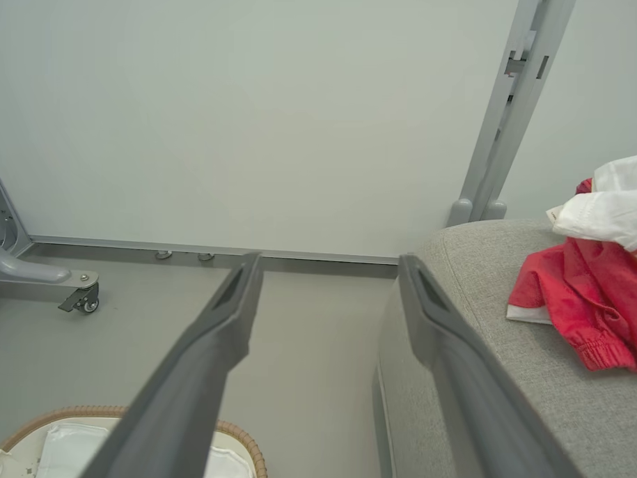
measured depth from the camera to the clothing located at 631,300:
21.5 centimetres
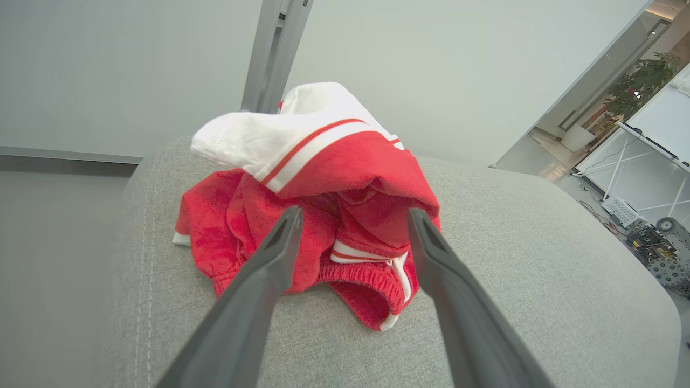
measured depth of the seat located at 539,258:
39.9 centimetres
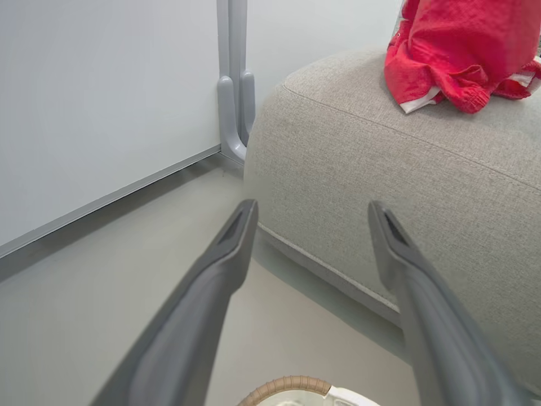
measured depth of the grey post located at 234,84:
63.3 centimetres
